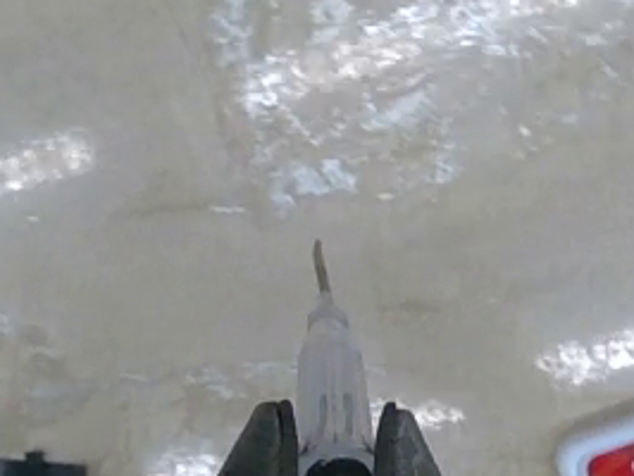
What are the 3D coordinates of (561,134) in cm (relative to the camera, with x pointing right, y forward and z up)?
(8.1, 31.1, 3.4)

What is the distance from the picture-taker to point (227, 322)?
1.066ft

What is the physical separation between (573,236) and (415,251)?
53 millimetres

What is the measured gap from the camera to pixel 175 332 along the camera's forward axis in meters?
0.327

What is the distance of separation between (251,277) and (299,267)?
0.055 ft

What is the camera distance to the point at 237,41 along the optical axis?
1.043 ft

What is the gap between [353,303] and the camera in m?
0.321

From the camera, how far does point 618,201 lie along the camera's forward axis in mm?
311

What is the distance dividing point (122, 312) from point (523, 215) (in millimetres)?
141

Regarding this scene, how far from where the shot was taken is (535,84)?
311mm

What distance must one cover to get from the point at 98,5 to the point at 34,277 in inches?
3.73

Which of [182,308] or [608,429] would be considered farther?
[182,308]

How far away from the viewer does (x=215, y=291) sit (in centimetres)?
32.5

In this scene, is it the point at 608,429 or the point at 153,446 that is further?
the point at 153,446

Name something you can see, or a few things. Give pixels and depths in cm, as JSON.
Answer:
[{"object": "bare counter", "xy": [568, 89], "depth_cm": 31.0}]

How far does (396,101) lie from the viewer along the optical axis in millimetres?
315

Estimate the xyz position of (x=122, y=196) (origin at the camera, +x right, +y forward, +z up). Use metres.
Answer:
(-0.066, 0.325, 0.014)
